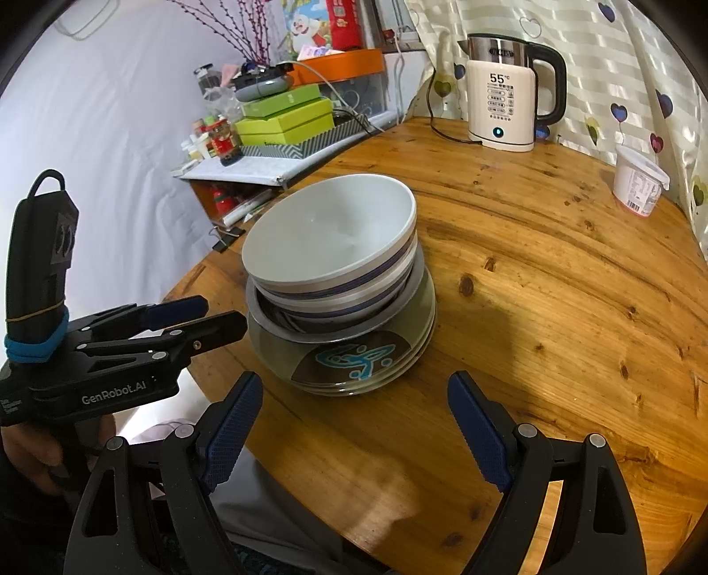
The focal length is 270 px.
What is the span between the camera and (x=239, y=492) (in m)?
0.244

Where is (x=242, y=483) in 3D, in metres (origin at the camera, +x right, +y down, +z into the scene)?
(-0.134, 0.220, 0.253)

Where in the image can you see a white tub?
(637, 186)

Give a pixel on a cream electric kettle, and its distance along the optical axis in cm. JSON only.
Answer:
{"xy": [505, 102], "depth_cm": 32.9}

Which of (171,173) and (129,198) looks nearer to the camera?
(129,198)

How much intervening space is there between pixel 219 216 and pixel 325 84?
0.695 metres

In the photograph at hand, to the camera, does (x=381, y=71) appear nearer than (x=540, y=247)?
No

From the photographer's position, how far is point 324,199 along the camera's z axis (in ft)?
0.656

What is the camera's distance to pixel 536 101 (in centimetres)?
31.9

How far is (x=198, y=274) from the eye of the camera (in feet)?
1.088

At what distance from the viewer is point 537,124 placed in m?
0.356

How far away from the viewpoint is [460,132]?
486mm

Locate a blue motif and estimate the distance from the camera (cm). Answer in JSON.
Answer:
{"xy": [354, 356], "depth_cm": 17.6}

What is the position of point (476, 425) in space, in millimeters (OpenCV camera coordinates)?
(44, 44, 82)

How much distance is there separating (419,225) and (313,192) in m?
0.144

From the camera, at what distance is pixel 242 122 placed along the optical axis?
593 mm

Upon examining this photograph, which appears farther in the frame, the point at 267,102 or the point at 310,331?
the point at 267,102

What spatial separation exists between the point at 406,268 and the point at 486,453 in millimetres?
104

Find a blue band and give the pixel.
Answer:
(37, 348)

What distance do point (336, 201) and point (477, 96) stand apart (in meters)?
0.420

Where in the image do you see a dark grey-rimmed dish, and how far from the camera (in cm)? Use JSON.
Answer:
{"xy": [398, 305], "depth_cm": 15.5}

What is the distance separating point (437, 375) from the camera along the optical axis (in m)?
0.186
